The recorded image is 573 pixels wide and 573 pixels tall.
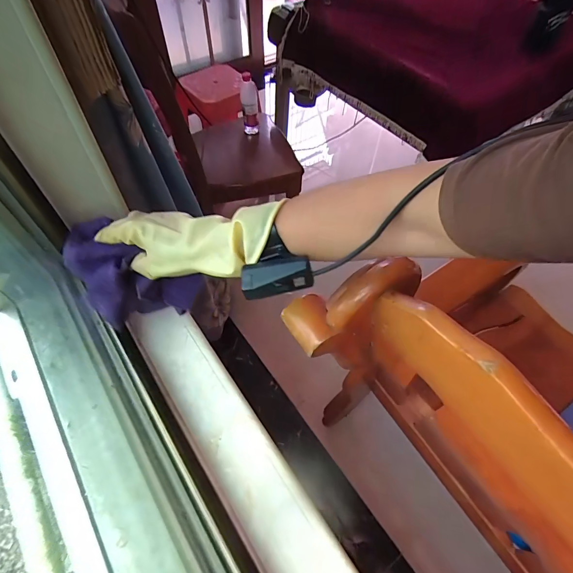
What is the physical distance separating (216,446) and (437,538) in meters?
1.271

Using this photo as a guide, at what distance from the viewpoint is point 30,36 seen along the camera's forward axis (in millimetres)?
344

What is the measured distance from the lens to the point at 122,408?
1.309 feet

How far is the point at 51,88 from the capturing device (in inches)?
15.10

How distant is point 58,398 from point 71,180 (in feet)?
0.961

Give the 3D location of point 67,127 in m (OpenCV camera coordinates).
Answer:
(-0.263, -0.191, 0.418)

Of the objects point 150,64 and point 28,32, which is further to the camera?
point 150,64

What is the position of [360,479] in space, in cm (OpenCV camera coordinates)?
(29.6, 77.1, 139.3)

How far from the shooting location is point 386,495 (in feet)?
4.456

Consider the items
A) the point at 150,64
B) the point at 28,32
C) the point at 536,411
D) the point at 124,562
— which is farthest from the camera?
the point at 150,64

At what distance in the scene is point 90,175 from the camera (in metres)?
0.468

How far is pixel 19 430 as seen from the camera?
0.490 metres

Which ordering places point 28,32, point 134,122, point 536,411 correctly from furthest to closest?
point 134,122
point 28,32
point 536,411

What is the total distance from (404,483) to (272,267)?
1.366 metres

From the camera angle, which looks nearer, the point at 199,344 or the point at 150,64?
the point at 199,344

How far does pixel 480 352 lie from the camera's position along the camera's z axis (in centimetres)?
33.2

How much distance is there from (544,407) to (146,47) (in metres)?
1.166

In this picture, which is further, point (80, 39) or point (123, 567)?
point (80, 39)

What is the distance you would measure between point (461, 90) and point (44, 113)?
1217 millimetres

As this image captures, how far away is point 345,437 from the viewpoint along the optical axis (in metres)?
1.437

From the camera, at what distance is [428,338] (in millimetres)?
388

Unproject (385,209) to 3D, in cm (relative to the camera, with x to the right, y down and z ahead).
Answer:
(8.4, -6.6, 29.6)

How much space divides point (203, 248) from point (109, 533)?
1.104 ft
